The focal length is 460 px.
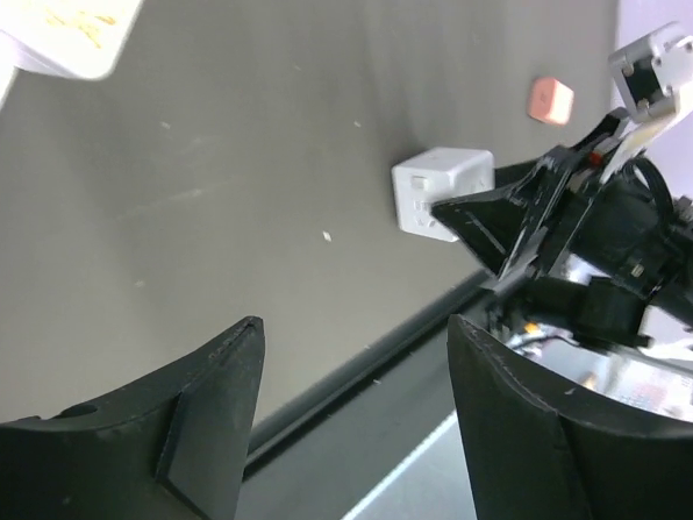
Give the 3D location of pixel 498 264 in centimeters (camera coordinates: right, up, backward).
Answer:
(10.9, -0.3, -32.4)

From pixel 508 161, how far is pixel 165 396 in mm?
499

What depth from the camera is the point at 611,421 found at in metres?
0.065

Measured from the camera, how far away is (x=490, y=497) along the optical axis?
10.0 centimetres

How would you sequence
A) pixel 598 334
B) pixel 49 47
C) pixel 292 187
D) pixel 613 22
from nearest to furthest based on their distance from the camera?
pixel 49 47, pixel 292 187, pixel 598 334, pixel 613 22

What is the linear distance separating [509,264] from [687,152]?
1.823 ft

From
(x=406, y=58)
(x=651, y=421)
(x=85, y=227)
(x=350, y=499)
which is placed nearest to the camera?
(x=651, y=421)

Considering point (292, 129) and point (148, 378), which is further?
point (292, 129)

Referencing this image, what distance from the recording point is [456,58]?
417 mm

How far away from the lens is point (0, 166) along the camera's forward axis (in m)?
0.215

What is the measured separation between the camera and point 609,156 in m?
0.259

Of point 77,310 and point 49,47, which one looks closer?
point 49,47

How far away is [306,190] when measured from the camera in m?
0.336

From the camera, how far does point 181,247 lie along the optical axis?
0.926 feet

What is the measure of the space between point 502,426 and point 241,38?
27.2 cm

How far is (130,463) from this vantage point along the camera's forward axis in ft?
0.206

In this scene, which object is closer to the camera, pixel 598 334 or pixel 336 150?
pixel 336 150

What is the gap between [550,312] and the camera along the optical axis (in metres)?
0.552

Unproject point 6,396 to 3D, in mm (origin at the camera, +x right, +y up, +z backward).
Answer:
(-178, -71, -235)

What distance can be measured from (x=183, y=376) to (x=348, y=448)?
36.2 cm

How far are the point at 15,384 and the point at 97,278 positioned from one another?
67 millimetres

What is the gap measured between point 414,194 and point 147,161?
206 mm

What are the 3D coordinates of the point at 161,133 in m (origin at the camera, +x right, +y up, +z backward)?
(-0.106, 0.072, -0.261)
